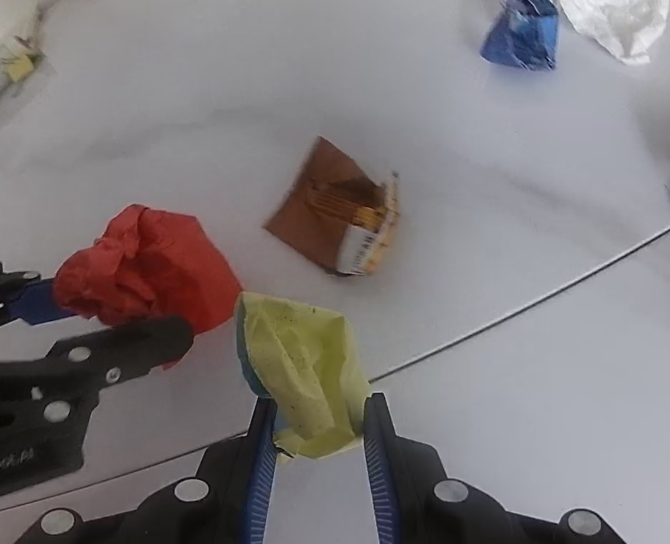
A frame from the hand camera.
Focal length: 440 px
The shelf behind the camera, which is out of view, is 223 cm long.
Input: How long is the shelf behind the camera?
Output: The shelf behind the camera is 223 cm long.
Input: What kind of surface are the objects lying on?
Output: They are on a smooth, whitish surface with a thin dark seam running across it.
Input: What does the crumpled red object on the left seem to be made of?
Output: It seems to be made of paper.
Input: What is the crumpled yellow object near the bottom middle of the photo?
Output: A crumpled piece of paper
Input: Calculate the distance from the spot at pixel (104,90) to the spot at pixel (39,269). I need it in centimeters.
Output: 17.4 cm
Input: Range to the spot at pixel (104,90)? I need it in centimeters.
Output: 33.6 cm
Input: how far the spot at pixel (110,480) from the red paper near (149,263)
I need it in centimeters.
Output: 12.4 cm
